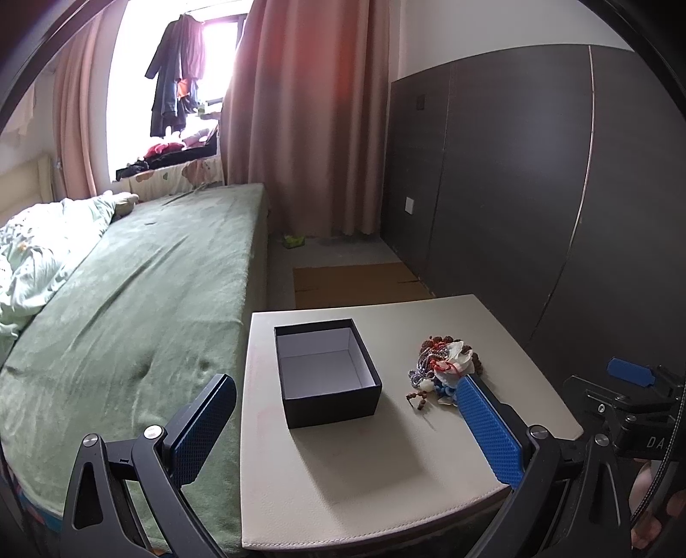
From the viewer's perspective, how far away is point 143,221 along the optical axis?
96.2 cm

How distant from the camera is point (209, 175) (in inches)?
56.84

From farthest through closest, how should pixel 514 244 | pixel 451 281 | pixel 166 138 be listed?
pixel 166 138, pixel 451 281, pixel 514 244

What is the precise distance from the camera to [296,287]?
1.34 metres

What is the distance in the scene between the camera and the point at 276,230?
5.708 feet

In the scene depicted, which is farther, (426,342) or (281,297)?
(281,297)

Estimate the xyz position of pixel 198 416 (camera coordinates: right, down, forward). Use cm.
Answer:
(-4.9, 4.0, 7.2)

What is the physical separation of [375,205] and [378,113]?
0.65m

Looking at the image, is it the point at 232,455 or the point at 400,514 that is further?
the point at 232,455

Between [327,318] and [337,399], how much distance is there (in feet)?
0.65

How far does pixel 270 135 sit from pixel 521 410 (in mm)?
1718

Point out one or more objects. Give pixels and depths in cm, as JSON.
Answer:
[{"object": "green bedspread", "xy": [141, 292], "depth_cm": 47.7}]

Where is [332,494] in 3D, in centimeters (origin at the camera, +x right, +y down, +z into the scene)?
(-1.2, 19.1, 20.6)

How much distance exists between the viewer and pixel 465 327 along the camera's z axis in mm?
430

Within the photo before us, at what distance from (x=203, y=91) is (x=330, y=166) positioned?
1398mm

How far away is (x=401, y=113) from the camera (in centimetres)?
130.5

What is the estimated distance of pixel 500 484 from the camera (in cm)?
19.7

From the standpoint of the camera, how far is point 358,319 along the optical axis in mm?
441
